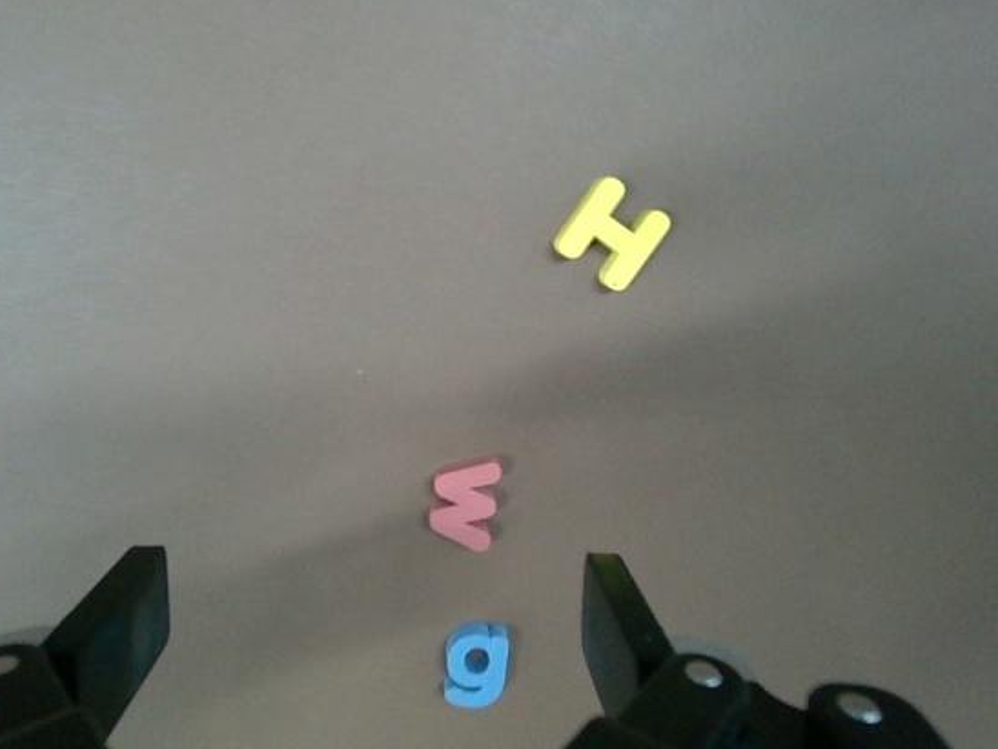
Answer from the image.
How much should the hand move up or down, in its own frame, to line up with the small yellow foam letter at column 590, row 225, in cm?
8.8 cm up

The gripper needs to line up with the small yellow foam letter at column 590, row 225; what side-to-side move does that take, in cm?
7.0 cm to the right

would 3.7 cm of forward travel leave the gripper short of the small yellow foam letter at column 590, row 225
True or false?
true

